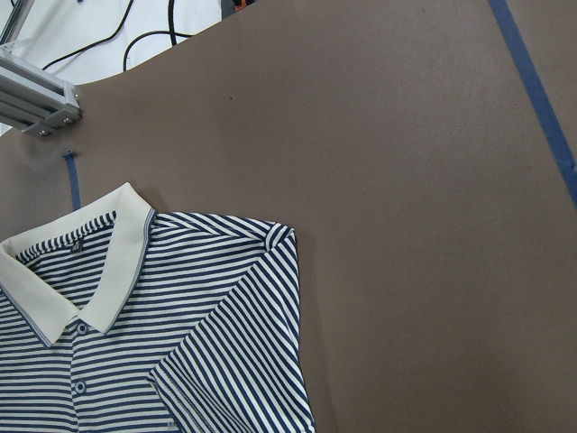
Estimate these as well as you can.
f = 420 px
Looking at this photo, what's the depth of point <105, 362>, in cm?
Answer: 36.4 cm
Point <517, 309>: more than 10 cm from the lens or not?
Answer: yep
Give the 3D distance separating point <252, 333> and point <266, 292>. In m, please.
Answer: 0.033 m
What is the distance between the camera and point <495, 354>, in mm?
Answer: 263 mm
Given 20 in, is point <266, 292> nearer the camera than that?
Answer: yep
